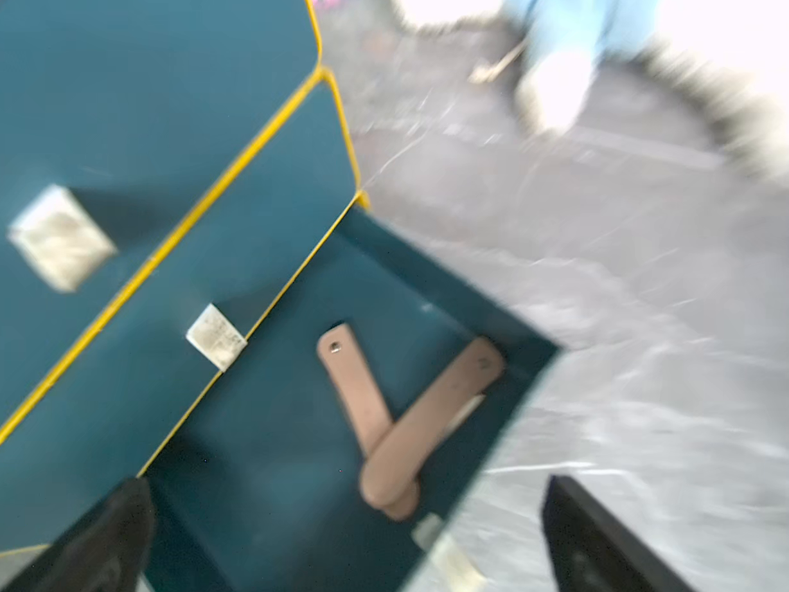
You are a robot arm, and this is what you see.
For the next grasp on the bottom drawer at (278, 555), shift left or shift right?
Left.
What forward distance along the approach axis separates the fingertips from the bottom drawer at (278, 555) (centimetres)? A rough figure will do.
7cm.
Check the wrist cam and decide if the hand goes up or down to aim at the bottom drawer at (278, 555).
Down.
